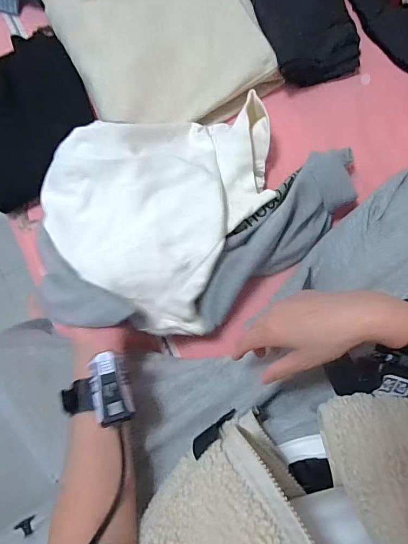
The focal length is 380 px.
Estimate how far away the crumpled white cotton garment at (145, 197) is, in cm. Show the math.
Endpoints: (164, 123), (164, 335)
Physical size ≈ 30.5 cm
Apparent size = 335 - 123 = 212 px
Depth = focal length · physical size / apparent size = 380 · 30.5 / 212 = 54.7 cm
